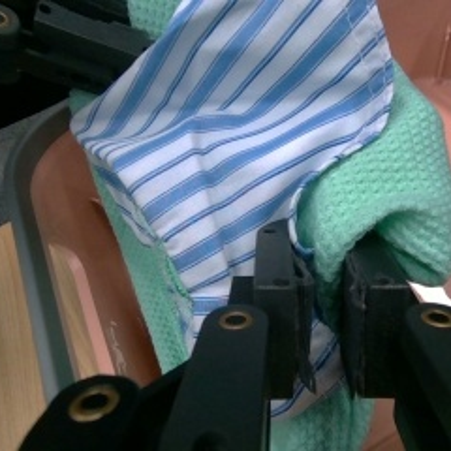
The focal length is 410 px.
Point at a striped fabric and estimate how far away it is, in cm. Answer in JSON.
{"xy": [250, 98], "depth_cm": 10.3}
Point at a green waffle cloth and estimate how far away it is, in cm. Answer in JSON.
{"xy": [386, 192], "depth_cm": 8.8}
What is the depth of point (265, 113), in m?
0.103
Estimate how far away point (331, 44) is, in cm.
9.1
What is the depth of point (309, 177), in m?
0.096
